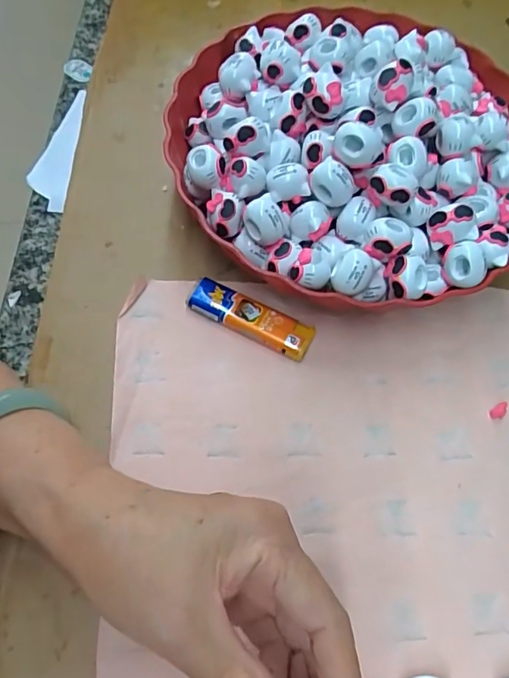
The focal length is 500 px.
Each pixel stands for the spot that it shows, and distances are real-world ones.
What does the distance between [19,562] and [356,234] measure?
0.251 m

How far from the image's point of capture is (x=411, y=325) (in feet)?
1.061

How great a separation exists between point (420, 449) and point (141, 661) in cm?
18.3

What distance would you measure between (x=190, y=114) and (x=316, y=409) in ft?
0.722

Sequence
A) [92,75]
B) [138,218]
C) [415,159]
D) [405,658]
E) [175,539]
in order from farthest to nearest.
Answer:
[92,75] > [138,218] > [415,159] > [405,658] > [175,539]

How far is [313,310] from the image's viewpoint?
12.62 inches

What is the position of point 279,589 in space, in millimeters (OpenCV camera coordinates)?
(9, 90, 176)

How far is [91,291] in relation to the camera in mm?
317

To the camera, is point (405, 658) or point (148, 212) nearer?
point (405, 658)

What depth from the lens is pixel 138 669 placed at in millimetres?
230

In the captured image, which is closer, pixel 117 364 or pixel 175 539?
pixel 175 539

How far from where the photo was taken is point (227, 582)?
17.8cm

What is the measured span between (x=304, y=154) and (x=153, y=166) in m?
0.120

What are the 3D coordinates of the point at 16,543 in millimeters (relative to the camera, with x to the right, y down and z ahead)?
(-122, 105, 252)

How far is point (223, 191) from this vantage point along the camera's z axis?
11.49 inches

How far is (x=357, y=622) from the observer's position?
245 mm

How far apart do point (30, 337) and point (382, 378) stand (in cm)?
21.8

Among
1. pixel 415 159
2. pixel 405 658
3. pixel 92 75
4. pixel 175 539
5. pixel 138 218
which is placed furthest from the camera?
pixel 92 75

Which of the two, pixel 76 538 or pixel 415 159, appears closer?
pixel 76 538

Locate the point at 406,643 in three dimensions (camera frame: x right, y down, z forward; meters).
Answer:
(0.075, 0.151, 0.244)

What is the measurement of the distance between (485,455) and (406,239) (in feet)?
0.433

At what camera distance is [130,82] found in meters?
0.401

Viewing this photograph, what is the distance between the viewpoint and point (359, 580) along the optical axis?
0.254 metres
